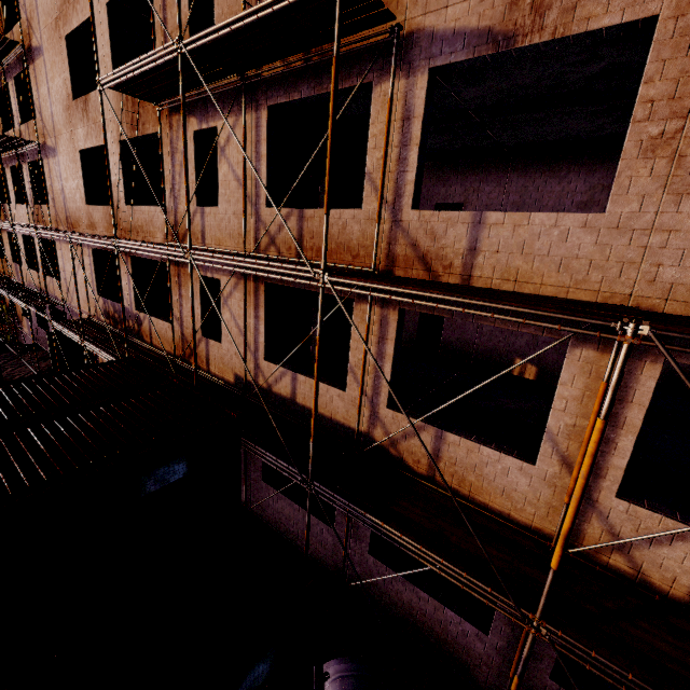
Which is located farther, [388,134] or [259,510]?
[259,510]

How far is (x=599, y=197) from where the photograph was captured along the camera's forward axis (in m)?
10.8

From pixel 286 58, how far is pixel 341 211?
3532 mm

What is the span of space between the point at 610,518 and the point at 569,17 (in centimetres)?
708

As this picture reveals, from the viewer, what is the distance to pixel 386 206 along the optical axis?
6594 mm

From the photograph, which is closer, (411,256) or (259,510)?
(411,256)

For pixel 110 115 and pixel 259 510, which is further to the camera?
pixel 110 115

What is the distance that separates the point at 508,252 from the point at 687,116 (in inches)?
92.9

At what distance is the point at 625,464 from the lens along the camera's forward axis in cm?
504

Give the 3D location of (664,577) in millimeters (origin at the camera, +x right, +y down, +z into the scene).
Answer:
(4636, 3370, 5004)

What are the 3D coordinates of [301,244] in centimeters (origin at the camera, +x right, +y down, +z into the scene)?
(-102, -236, 806)

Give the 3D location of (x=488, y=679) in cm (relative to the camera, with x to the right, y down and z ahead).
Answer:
(297, 691, 712)

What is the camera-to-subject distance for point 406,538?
553 centimetres

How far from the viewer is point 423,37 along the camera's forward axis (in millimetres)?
5656

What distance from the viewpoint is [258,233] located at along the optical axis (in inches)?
350

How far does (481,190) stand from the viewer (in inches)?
506

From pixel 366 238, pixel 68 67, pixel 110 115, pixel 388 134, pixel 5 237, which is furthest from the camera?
pixel 5 237

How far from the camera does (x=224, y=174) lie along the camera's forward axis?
9258mm

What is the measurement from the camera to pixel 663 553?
4961 mm

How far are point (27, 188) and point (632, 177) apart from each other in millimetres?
27885

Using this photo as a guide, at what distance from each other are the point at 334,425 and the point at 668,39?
8180 millimetres

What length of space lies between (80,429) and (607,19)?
397 inches

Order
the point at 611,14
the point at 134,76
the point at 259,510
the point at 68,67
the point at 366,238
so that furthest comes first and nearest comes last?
the point at 68,67 > the point at 259,510 > the point at 134,76 > the point at 366,238 > the point at 611,14
